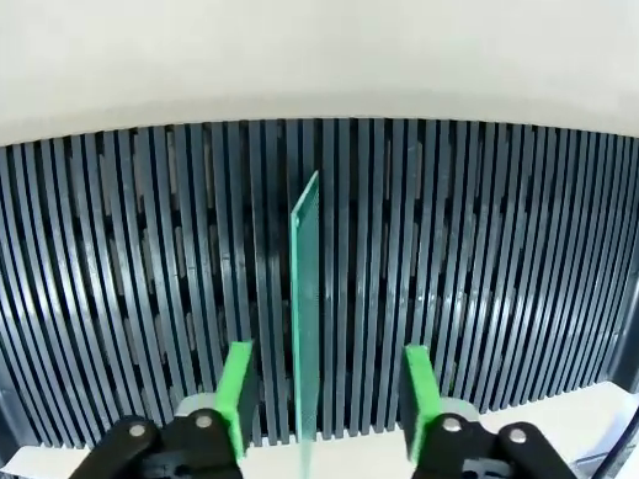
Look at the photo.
> Determine whether the spot at (414,20) or the spot at (474,374) is closer to the camera.
The spot at (414,20).
> What distance separates the spot at (411,124) from the camera? (Unit: cm)
19.5 cm.
> Find the depth of the spot at (587,140). (Unit: cm)
21.3 cm.
> Estimate the distance between the camera and the spot at (219,335). (Unit: cm)
21.3 cm.
> Work out how far the spot at (530,223) is from the camera's viewpoint. (Unit: cm)
22.0 cm.
> Depth of the spot at (410,325) from the viewer? (Unit: cm)
23.1 cm.
